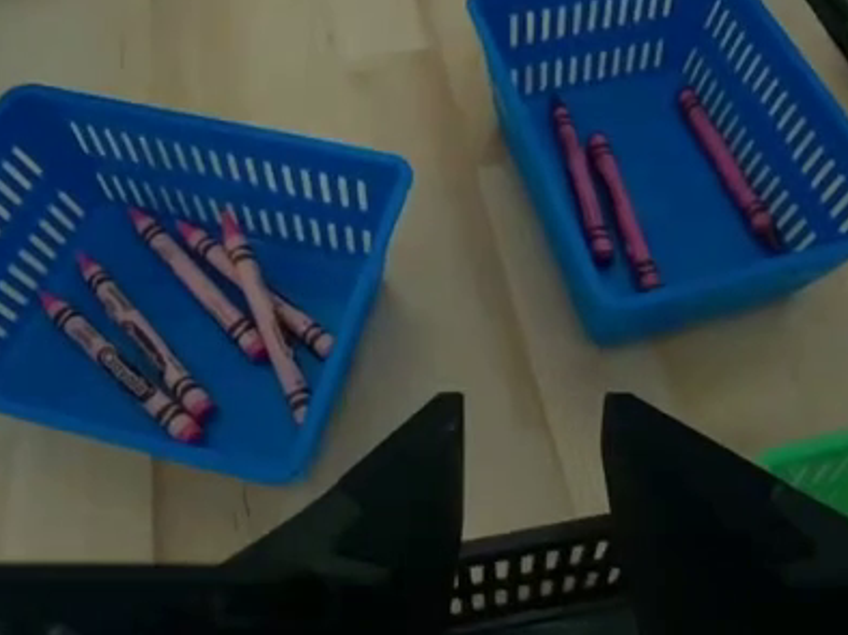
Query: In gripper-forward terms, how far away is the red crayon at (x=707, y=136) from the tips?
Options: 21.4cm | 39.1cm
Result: 21.4cm
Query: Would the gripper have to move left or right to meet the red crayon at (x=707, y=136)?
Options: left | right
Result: right
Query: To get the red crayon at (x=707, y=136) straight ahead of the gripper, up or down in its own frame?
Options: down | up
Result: up
